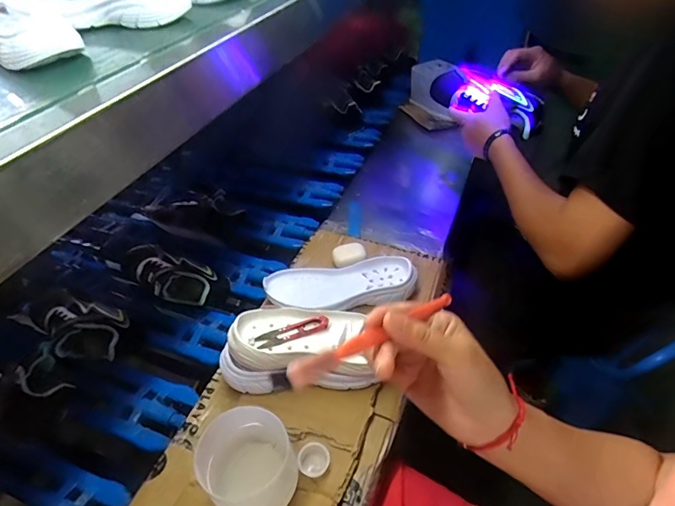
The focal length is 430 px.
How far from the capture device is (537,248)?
0.66 m

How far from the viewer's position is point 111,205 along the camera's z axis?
105.5 cm

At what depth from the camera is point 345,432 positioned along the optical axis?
0.53 meters

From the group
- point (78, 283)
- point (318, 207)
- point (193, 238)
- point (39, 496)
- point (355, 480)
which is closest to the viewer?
point (355, 480)

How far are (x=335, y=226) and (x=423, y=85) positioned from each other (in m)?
0.67

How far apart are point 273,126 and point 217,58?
11.80 inches

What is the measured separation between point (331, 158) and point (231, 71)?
0.32 m

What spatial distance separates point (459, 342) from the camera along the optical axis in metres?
0.29

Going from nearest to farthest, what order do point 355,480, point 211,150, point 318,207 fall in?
point 355,480
point 318,207
point 211,150

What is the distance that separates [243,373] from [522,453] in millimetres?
349

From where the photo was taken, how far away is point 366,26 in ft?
4.50

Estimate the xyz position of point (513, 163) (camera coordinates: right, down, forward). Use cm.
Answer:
(28.3, -14.5, 68.0)

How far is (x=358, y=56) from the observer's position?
1396 mm

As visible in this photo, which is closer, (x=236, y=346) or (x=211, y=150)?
(x=236, y=346)

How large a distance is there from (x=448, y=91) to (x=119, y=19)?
0.60 meters

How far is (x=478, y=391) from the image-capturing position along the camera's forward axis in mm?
289

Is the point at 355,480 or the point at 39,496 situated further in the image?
the point at 39,496

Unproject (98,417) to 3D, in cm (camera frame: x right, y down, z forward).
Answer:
(-33.6, 23.1, 61.0)

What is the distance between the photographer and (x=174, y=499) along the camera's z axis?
48.2 centimetres

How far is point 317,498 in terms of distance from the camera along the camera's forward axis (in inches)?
18.74

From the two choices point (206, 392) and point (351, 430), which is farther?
point (206, 392)

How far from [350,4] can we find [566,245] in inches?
42.25

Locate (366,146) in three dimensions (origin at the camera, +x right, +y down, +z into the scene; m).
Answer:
(0.084, -0.308, 1.236)
